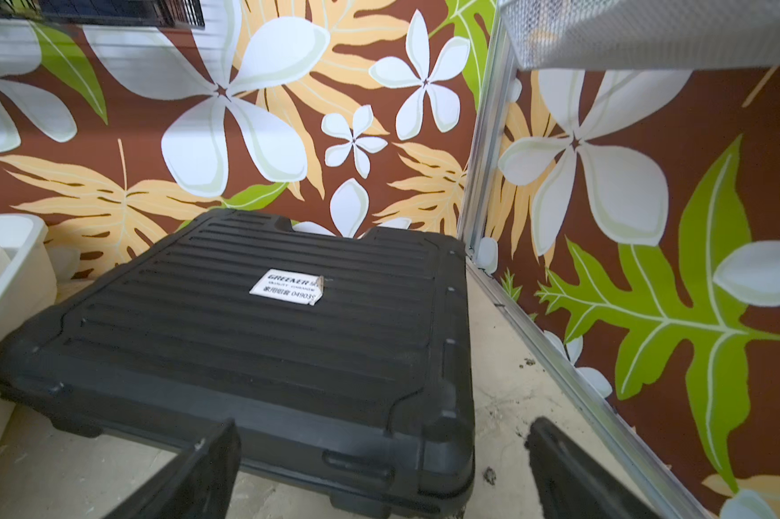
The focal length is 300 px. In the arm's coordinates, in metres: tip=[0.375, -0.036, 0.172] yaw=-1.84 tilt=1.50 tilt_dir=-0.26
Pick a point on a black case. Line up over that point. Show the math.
Black case: at (337, 380)
Spot straight below the gripper: below the image
Gap right in the image ≈ -0.030 m
Gap up in the image ≈ 0.083 m
Image right, in the arm's axes = (cos(yaw), sin(yaw)) = (cos(-1.84), sin(-1.84)) = (-0.266, -0.964)
Image up, in the arm's axes = (-sin(yaw), cos(yaw)) = (0.964, -0.266)
Move = gap right · image right + gap up · image up = -0.030 · (-0.266, -0.964) + 0.083 · (0.964, -0.266) = (0.088, 0.007) m
New position = tip + move = (0.375, -0.036) + (0.088, 0.007) = (0.463, -0.029) m
Length of the move = √(0.088² + 0.007²) = 0.088 m
Lined up before the move (within 0.02 m)? 0.088 ≥ 0.02, so no
